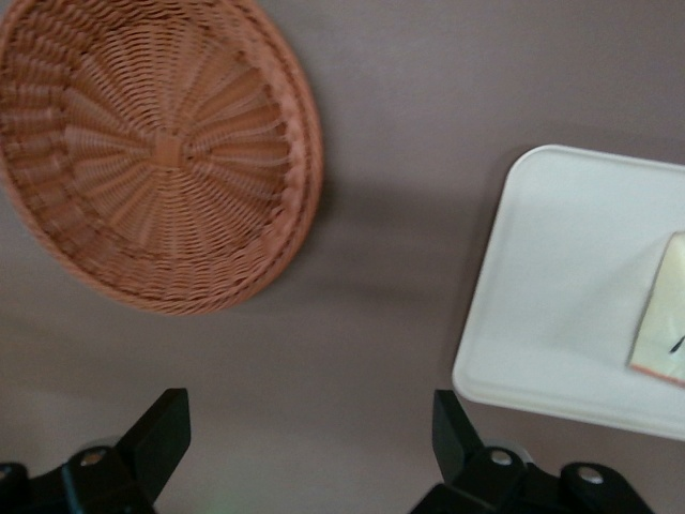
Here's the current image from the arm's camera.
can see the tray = True.
